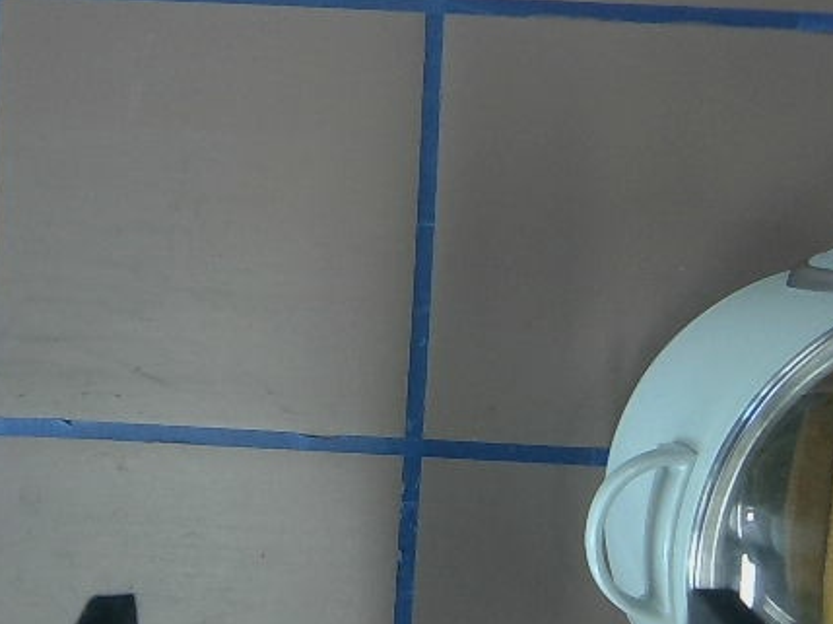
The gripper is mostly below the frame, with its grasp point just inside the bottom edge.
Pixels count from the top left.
Q1. In the approach direction, what's the distance between the fingertips and the lid at pixel (824, 527), in millimeters? Answer in JSON.
A1. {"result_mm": 279}

Q2. The lid at pixel (824, 527) sits on which side of the fingers, left or right? Answer in JSON.
A2. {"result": "right"}

